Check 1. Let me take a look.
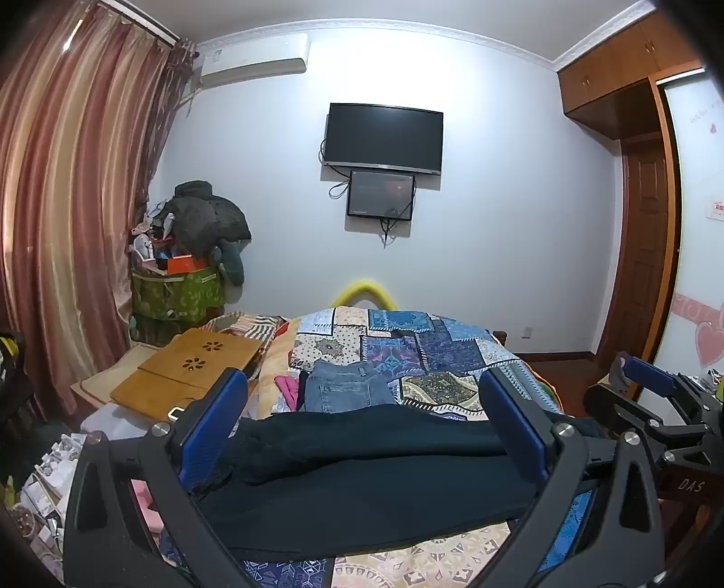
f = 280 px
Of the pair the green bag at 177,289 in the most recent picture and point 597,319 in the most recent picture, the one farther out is point 597,319 in the most recent picture.
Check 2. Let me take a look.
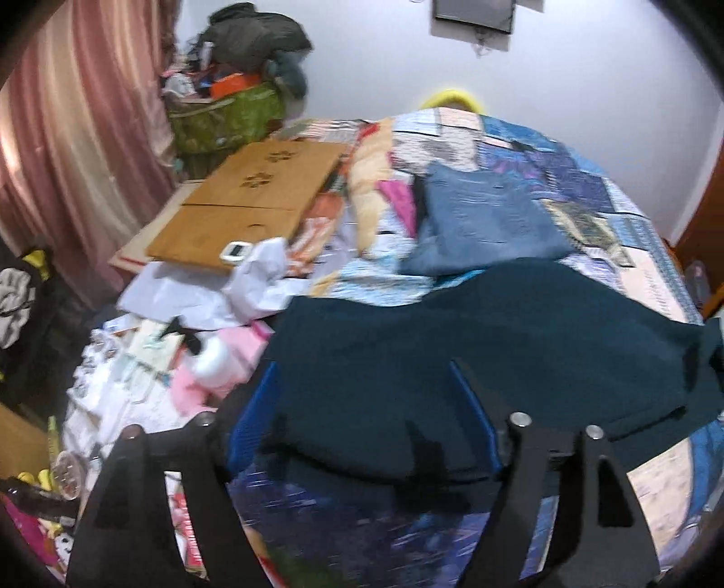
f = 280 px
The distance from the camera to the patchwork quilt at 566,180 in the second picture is 1.9 feet.
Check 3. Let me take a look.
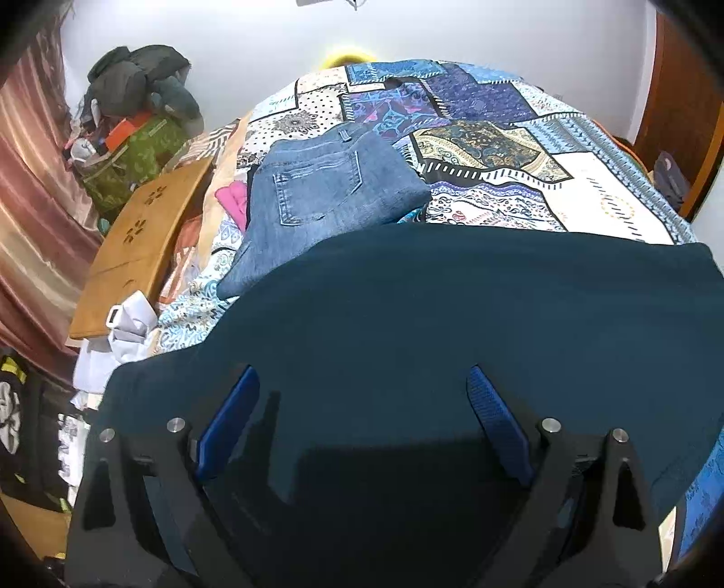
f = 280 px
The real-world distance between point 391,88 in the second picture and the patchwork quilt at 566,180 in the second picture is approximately 3.7 feet.
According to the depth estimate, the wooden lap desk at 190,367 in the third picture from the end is 2.4 feet from the camera.
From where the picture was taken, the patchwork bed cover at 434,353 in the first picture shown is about 3.0 feet away.
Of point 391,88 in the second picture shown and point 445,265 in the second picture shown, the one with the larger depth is point 391,88 in the second picture shown.
